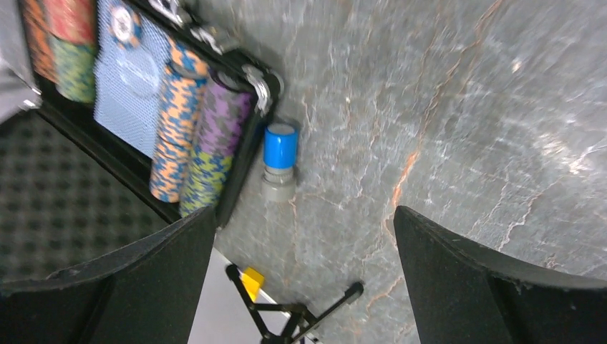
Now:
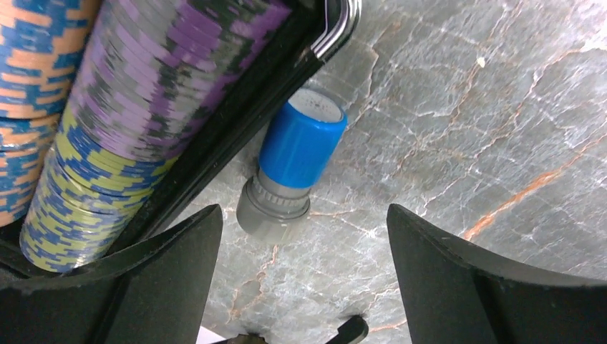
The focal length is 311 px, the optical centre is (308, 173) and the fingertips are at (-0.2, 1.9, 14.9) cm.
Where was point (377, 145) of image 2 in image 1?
[322, 148]
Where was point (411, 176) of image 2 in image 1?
[344, 165]
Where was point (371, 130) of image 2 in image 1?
[316, 140]
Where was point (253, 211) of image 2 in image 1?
[268, 188]
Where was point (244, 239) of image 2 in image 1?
[278, 217]
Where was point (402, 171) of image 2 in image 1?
[339, 162]
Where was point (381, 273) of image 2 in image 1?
[357, 239]
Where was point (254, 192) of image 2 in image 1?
[265, 175]
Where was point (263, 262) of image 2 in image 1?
[291, 235]
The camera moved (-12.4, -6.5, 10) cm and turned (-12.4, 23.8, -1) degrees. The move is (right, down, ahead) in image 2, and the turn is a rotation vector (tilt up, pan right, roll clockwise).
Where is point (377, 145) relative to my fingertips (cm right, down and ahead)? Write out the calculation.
Match in image 1: (322, 148)
Lens distortion: small
With the camera's turn undone = (322, 148) rotated by (12.4, -23.8, 1) degrees = (185, 71)
Shift in x = 185 - 377 = -192 px
Pixels from centre = 185 - 308 = -123 px
Depth = (focal length * move right - pixels from centre * move ahead) / shift = (311 * (-12.4) - (-123) * 10) / (-192) = (-3856.4 - (-1230)) / (-192) = -2626.4 / (-192) = 13.7 cm
Right of the camera = (x - centre x) * depth / focal length = (377 - 308) * 13.7 / 311 = 3.0 cm
Down from the camera = (y - centre y) * depth / focal length = (145 - 173) * 13.7 / 311 = -1.2 cm
From the fingertips = (right, down, depth) - fingertips = (3.0, -1.2, 13.7) - (-0.2, 1.9, 14.9) = (3.2, -3.1, -1.2) cm
If I closed now, would that point be between the fingertips? no
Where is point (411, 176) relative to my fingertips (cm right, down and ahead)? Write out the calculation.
Match in image 1: (344, 165)
Lens distortion: small
With the camera's turn undone = (344, 165) rotated by (12.4, -23.8, 1) degrees = (211, 93)
Shift in x = 211 - 411 = -200 px
Pixels from centre = 211 - 308 = -97 px
Depth = (focal length * move right - pixels from centre * move ahead) / shift = (311 * (-12.4) - (-97) * 10) / (-200) = (-3856.4 - (-970)) / (-200) = -2886.4 / (-200) = 14.4 cm
Right of the camera = (x - centre x) * depth / focal length = (411 - 308) * 14.4 / 311 = 4.8 cm
Down from the camera = (y - centre y) * depth / focal length = (176 - 173) * 14.4 / 311 = 0.1 cm
From the fingertips = (right, down, depth) - fingertips = (4.8, 0.1, 14.4) - (-0.2, 1.9, 14.9) = (5.0, -1.8, -0.5) cm
If I closed now, would that point be between the fingertips? maybe
